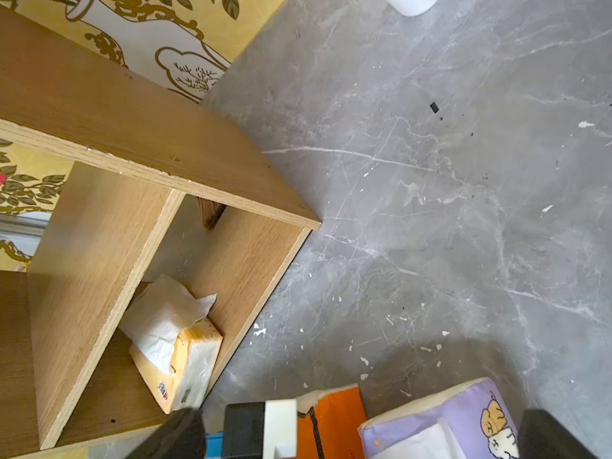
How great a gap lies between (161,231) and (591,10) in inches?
15.70

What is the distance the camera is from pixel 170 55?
0.60 metres

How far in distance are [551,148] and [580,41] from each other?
3.48 inches

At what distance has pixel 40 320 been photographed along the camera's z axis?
46.9 cm

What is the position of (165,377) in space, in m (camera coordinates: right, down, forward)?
(-0.165, 0.166, 0.455)

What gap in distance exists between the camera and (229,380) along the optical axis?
0.48m

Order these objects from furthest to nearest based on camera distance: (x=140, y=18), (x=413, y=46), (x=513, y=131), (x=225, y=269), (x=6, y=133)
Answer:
(x=140, y=18), (x=225, y=269), (x=413, y=46), (x=513, y=131), (x=6, y=133)

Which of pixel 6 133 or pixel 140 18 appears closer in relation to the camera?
pixel 6 133

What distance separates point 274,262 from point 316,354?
112 mm

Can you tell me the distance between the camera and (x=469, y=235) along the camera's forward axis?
0.30 m

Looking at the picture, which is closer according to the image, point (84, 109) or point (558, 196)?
point (558, 196)

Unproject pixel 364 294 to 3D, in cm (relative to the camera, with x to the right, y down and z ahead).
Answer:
(6.3, 6.3, 36.1)

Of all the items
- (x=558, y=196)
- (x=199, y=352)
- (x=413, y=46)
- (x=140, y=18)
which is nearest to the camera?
(x=558, y=196)

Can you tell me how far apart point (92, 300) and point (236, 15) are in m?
0.44

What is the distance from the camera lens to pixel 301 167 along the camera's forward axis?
460mm

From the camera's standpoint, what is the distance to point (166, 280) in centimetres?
53.9

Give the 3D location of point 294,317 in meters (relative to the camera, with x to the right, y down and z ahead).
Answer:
(-0.010, 0.097, 0.422)

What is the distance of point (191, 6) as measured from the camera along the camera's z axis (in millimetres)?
552

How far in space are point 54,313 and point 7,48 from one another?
0.854ft

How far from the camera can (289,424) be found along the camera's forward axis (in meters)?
0.23

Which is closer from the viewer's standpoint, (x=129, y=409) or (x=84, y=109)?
(x=84, y=109)

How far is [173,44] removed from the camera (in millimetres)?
592

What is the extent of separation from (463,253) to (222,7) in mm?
502
